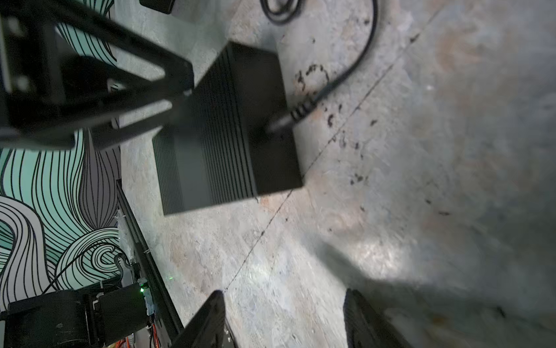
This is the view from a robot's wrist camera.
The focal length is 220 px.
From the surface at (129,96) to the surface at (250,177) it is 0.077 m.
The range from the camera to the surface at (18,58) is 0.096 m.
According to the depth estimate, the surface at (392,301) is 0.083 m from the camera.
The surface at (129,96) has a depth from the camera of 0.116 m.
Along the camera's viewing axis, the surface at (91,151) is 0.493 m out.
